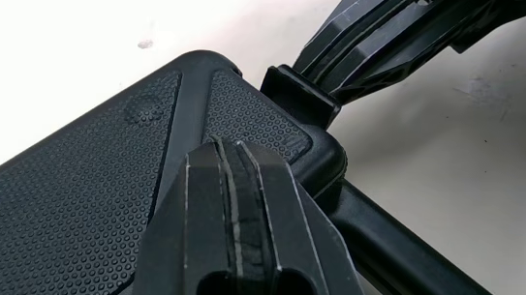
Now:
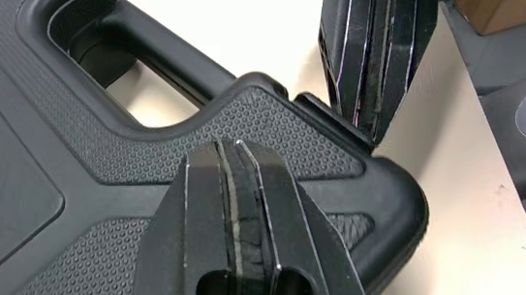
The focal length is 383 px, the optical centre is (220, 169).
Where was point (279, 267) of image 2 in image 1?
on the gripper
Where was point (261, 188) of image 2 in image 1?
on the gripper
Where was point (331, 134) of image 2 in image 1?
moved
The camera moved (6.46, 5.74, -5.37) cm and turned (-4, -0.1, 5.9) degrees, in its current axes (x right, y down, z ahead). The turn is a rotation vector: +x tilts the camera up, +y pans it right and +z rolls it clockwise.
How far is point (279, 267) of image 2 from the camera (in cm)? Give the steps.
Same point in image 1: it moves with the camera, so can't triangulate
Depth by eye: about 5.6 cm
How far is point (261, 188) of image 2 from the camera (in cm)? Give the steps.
Same point in image 1: it moves with the camera, so can't triangulate
Depth by eye: about 6.8 cm
